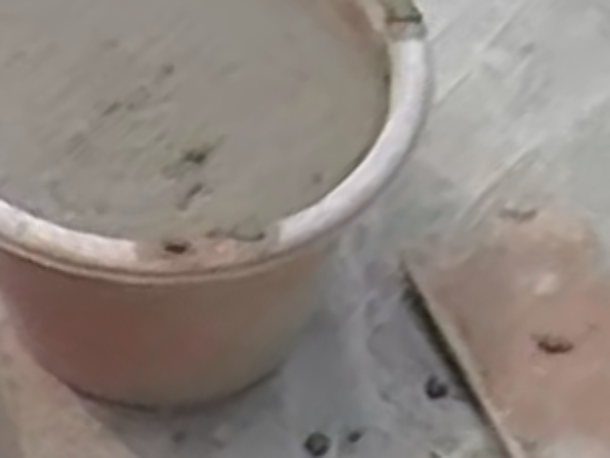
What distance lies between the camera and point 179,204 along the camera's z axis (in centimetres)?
71.0

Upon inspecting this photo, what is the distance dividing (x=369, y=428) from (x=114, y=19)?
26.3cm

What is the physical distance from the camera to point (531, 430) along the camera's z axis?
2.790ft

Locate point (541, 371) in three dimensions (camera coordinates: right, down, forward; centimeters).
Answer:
(13.0, 8.0, 86.1)

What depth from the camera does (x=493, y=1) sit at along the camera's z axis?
111.2 cm

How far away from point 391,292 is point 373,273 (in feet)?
0.05

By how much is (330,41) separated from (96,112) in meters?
0.13

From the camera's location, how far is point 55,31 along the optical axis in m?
0.79

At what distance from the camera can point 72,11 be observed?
0.80 m

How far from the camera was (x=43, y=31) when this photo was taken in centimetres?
78.8

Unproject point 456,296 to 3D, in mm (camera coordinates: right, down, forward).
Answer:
(86, 39, 887)

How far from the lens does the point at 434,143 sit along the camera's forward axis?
0.98 metres

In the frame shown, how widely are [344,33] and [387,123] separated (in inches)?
3.02

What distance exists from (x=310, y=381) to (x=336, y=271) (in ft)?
0.26

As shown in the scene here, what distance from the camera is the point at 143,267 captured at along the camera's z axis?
653mm

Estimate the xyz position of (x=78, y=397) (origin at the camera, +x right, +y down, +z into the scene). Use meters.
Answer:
(-0.127, 0.096, 0.830)

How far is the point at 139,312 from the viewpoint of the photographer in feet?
2.43
